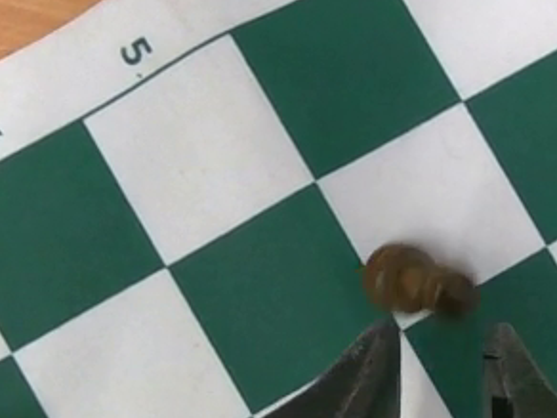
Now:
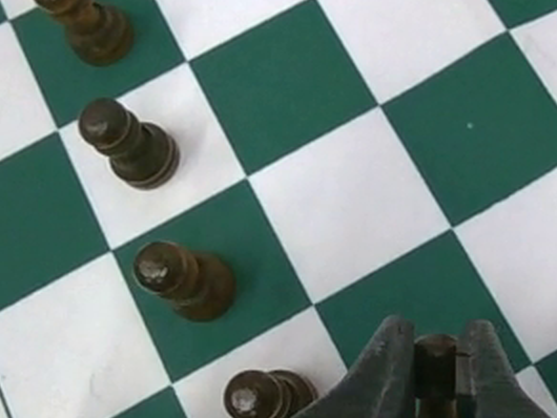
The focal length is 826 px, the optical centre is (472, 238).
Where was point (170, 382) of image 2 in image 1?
out of view
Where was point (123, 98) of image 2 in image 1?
out of view
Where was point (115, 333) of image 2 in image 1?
out of view
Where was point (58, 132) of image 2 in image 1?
out of view
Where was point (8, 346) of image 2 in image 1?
out of view
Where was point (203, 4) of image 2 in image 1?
out of view
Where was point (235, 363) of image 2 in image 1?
out of view
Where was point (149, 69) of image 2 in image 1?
out of view
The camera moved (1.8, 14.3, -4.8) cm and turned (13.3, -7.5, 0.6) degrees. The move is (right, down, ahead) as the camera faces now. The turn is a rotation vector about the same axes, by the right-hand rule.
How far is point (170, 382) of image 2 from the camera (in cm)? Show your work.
In image 1: out of view, so can't triangulate
Estimated depth ~ 19.1 cm
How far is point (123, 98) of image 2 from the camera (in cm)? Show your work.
In image 1: out of view, so can't triangulate
Estimated depth ~ 21.2 cm
